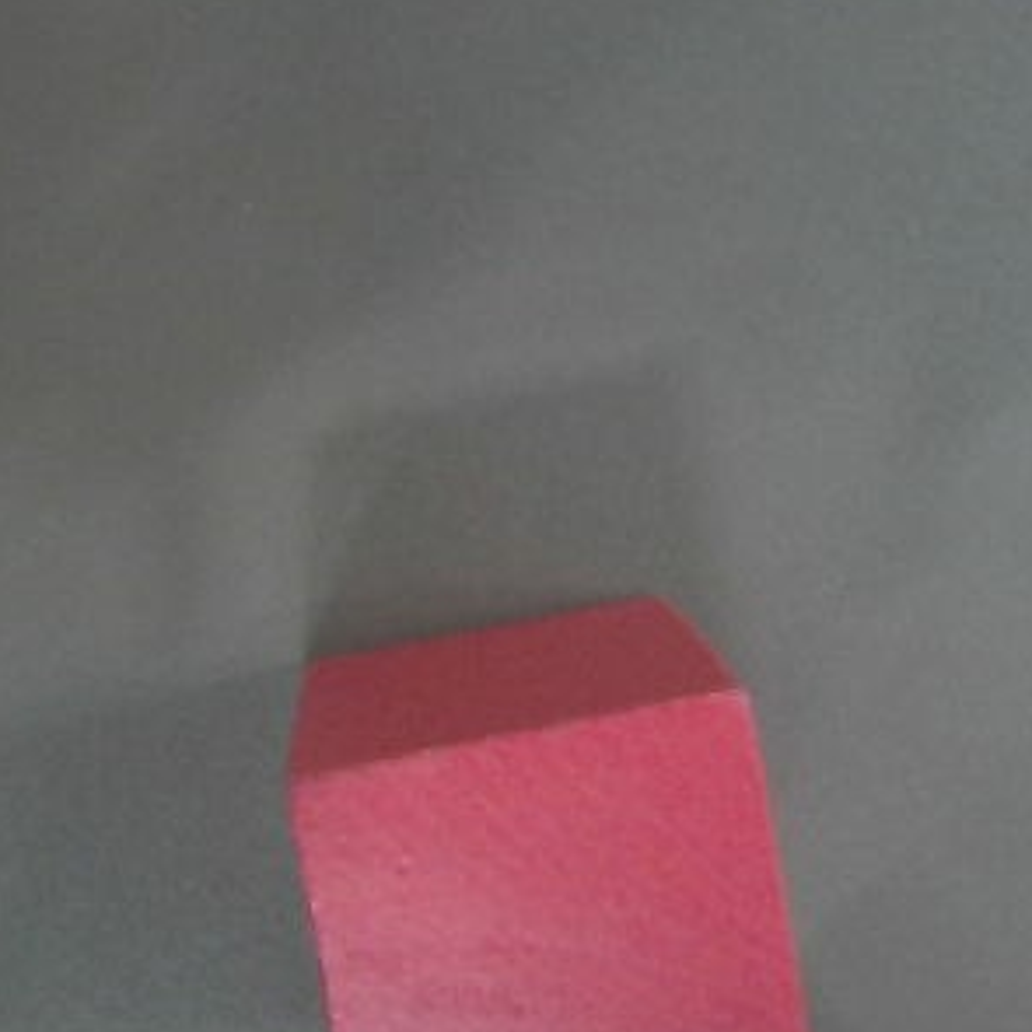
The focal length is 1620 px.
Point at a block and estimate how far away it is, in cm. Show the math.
Position in the image: (529, 802)
Opposite edges: (315, 942), (777, 864)
Span in the image = sqrt((777 - 315)^2 + (942 - 864)^2) = 469 px
Actual span: about 4.8 cm
Distance from the camera = focal length * actual span / span in the image = 1620 * 4.8 / 469 = 16.6 cm
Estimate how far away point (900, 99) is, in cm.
22.1
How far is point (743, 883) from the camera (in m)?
0.168
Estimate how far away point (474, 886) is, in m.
0.165
